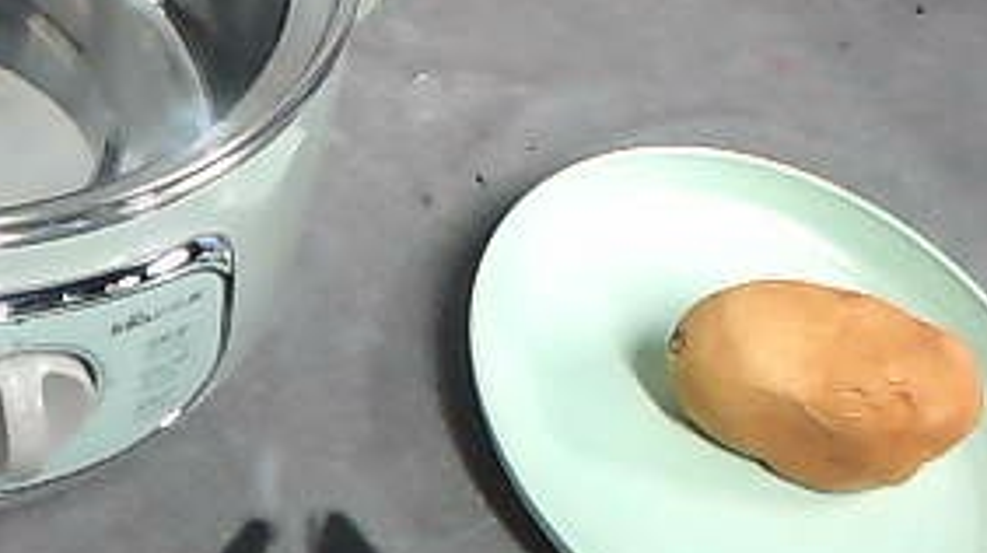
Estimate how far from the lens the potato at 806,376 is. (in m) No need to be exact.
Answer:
0.48 m, roughly.
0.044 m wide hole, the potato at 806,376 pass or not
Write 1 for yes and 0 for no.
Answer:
0
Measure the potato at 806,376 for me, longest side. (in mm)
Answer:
Best guess, 87 mm.
